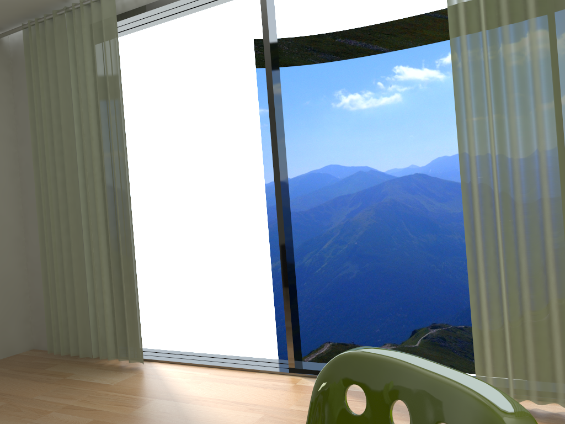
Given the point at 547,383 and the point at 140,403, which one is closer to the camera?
the point at 547,383

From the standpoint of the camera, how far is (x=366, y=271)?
9.00m

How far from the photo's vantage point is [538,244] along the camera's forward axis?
2.21 m

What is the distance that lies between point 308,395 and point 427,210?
6.53m

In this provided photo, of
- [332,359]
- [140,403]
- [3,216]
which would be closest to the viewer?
[332,359]

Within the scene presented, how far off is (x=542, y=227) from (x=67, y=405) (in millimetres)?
2637

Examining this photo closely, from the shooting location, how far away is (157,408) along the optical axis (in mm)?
2597

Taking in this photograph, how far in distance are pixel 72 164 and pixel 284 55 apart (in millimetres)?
6332

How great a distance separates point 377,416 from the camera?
2.46 feet

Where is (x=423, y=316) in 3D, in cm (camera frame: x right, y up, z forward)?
(250, -185, 868)

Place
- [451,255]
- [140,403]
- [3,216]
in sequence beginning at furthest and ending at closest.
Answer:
[451,255] → [3,216] → [140,403]

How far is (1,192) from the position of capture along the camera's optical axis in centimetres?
395

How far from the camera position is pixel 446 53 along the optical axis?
8.37 metres

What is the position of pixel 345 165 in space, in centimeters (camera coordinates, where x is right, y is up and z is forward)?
(116, 86, 906)

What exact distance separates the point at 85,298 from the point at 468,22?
3071 mm

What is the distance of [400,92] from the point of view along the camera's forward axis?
8703 mm

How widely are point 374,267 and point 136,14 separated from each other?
6.61 m

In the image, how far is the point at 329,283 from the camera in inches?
360

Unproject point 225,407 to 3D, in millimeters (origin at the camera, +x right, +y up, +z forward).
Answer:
(-296, -1012, 2540)

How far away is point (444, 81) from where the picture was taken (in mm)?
8400

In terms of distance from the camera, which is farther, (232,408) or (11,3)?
(11,3)

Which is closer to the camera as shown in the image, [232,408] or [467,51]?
[467,51]

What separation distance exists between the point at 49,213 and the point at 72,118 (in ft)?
2.43
